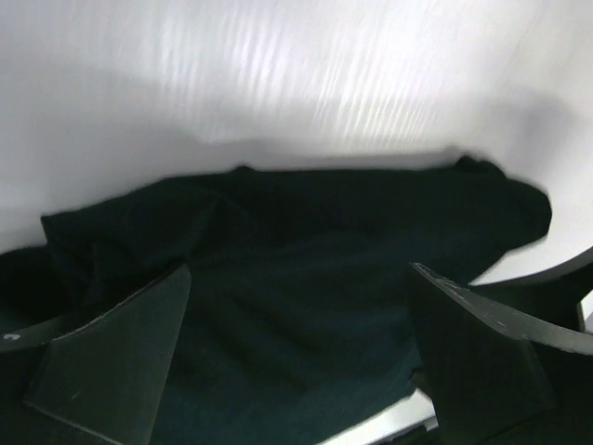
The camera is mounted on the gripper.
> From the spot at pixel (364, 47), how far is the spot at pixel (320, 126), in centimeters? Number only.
4
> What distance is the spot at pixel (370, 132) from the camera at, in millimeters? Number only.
173
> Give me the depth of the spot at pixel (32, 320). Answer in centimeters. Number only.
13
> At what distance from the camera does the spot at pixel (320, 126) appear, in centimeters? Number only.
16
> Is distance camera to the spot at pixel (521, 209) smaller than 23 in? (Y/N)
Y.
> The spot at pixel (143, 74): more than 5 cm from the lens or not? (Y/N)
Y.
